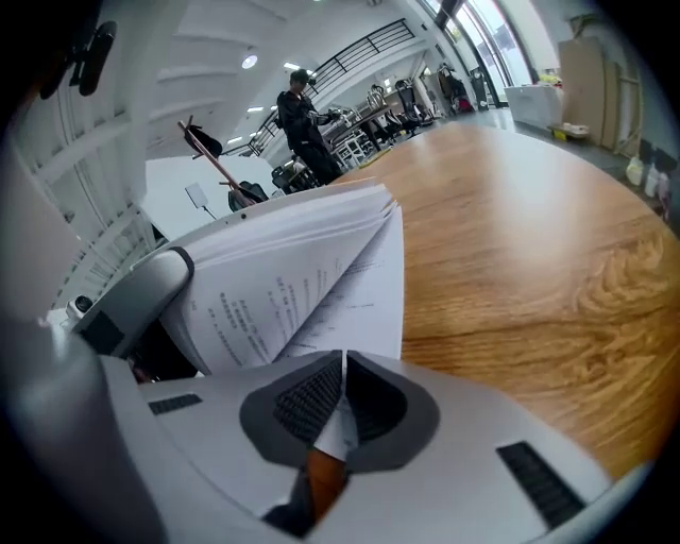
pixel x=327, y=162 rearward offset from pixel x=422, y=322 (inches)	61.5
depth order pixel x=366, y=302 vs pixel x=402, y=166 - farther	pixel x=402, y=166
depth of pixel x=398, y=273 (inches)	5.4
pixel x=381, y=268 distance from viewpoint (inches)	6.0
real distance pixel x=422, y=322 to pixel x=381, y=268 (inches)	2.7
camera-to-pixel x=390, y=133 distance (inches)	77.9
